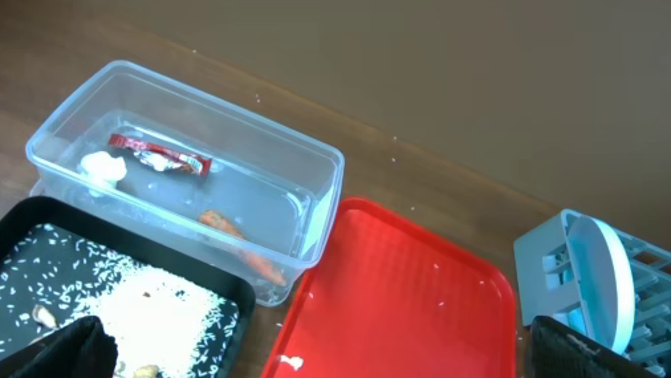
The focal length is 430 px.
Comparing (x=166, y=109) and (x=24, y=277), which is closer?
(x=24, y=277)

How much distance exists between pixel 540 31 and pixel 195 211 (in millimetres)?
536

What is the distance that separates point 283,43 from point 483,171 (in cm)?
43.0

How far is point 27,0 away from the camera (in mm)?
665

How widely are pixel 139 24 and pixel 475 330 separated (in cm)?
71.6

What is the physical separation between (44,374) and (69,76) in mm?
658

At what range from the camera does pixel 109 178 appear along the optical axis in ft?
1.61

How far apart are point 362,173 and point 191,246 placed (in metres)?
0.33

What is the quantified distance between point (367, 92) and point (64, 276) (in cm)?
51.7

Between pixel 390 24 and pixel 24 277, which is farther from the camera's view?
pixel 390 24

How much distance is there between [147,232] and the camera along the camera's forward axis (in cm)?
44.7

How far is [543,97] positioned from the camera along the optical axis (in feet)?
2.25

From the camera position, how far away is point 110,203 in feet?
1.38

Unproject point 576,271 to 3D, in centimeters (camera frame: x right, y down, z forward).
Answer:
(31.9, 10.9, 57.9)

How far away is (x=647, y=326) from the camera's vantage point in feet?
2.13

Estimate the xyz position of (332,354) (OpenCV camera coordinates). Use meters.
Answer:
(-0.004, 0.190, 0.495)

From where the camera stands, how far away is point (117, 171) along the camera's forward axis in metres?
0.50

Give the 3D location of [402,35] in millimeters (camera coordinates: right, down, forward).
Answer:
(101, -233, 653)

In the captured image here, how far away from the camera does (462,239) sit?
68.7 cm

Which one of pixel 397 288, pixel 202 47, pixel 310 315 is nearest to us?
pixel 310 315

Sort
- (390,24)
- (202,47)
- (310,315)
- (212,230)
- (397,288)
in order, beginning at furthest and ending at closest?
(202,47) > (390,24) > (397,288) > (310,315) > (212,230)

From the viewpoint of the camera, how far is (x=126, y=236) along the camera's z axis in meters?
0.46

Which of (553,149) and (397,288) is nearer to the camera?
(397,288)
